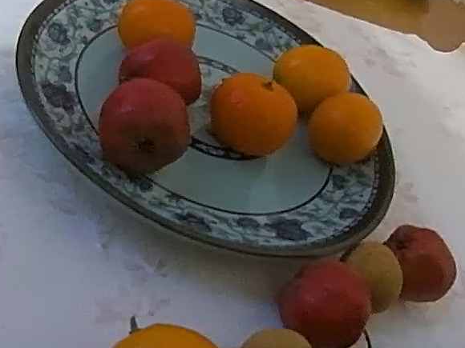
Imagine wiping the image blank with a sideways stroke beginning at the left border. Does the red apple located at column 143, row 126 vanish ahead of the centre point?
Yes
To widen the gap between the round orange located at column 344, row 129 and the red apple by nudging only the red apple, which side of the red apple do you touch, right or left, in the camera's view?
Right
